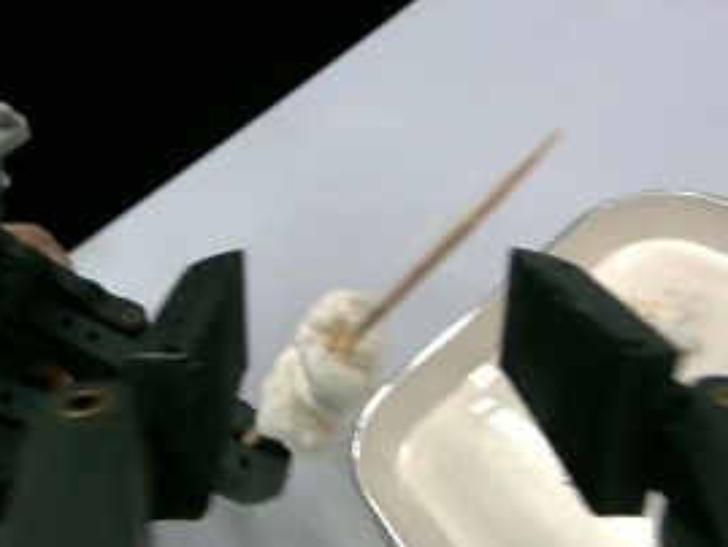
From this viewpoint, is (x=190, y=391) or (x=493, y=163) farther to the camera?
(x=493, y=163)

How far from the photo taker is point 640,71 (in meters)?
0.299

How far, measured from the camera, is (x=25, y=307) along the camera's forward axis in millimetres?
179

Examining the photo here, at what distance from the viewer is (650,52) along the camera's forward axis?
306mm

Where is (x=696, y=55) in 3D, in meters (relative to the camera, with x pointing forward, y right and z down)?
(0.287, 0.159, -0.104)

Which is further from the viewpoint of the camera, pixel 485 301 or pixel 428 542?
pixel 485 301

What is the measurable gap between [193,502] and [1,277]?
0.451 ft

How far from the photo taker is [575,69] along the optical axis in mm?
327

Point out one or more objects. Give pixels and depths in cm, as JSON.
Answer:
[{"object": "skewered popcorn", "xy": [317, 372], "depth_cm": 12.1}]

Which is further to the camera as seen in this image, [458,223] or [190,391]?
[458,223]

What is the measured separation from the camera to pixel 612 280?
0.217 metres

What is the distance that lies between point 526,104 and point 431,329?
6.11 inches

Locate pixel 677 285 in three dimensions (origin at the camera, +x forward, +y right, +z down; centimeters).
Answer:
(20.3, 10.5, 0.4)

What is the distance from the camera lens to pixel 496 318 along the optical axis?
0.702 ft

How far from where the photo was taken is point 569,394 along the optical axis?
83 mm

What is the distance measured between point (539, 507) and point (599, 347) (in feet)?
0.382

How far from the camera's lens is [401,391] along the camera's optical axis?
205mm

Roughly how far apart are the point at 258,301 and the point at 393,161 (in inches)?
4.58
